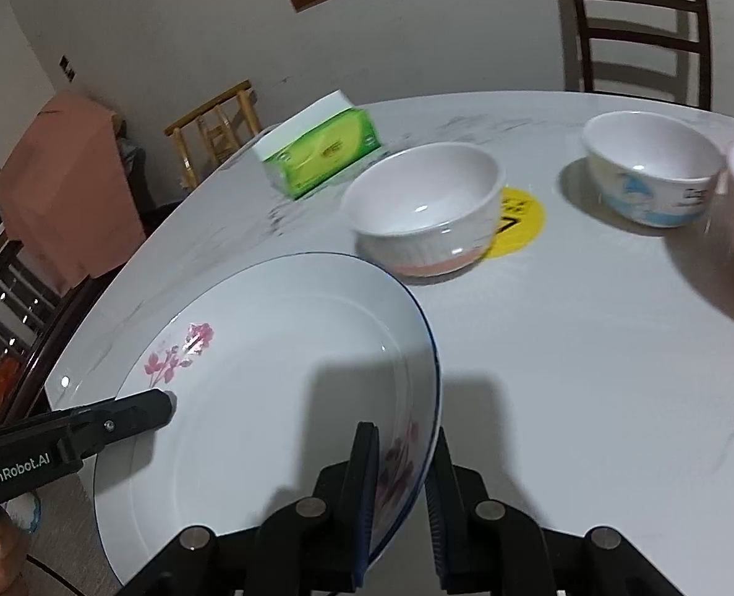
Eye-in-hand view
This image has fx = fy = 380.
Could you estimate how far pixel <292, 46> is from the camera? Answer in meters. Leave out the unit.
1.132
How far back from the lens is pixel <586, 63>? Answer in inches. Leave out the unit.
27.1
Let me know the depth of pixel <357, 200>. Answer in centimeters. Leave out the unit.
27.8
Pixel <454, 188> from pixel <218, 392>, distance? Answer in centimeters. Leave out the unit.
22.7
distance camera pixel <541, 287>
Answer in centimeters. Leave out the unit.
23.1
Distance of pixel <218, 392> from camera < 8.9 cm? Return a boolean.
False
